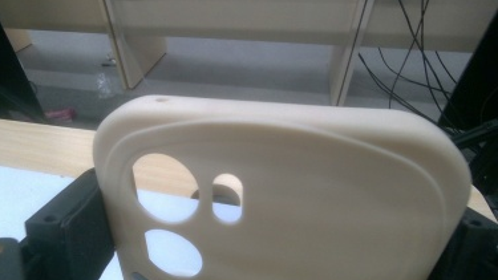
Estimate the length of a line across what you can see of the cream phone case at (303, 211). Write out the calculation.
Real span: about 8.4 cm
Edges: (106, 199), (458, 221)
Span in the image = sqrt((458 - 106)^2 + (221 - 199)^2) = 353 px
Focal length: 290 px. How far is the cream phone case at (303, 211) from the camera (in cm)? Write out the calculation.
Depth = focal length * real span / span in the image = 290 * 8.4 / 353 = 6.9 cm
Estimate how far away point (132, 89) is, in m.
1.715
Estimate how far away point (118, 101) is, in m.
1.621
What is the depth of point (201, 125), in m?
0.064
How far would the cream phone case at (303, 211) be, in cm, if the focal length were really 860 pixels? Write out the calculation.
Depth = focal length * real span / span in the image = 860 * 8.4 / 353 = 20.5 cm
